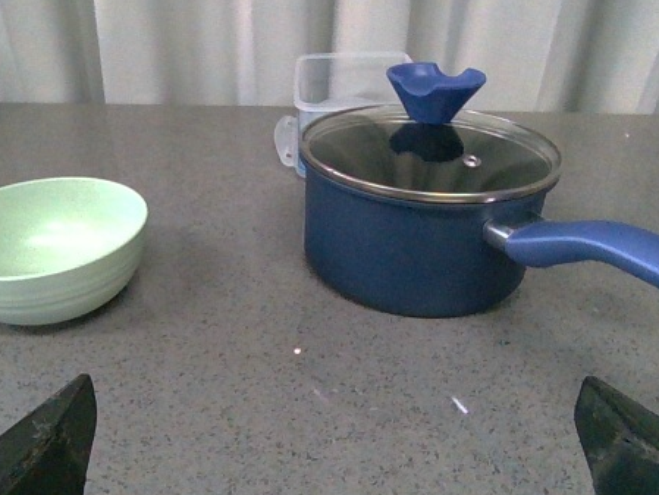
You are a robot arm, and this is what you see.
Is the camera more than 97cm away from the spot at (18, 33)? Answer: nope
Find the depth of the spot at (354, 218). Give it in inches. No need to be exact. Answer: roughly 14in
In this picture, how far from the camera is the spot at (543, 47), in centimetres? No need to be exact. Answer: roughly 76cm
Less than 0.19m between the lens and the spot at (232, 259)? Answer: nope
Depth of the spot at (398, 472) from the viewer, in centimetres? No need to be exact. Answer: roughly 28cm
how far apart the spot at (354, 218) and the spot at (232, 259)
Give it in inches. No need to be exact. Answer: roughly 5in
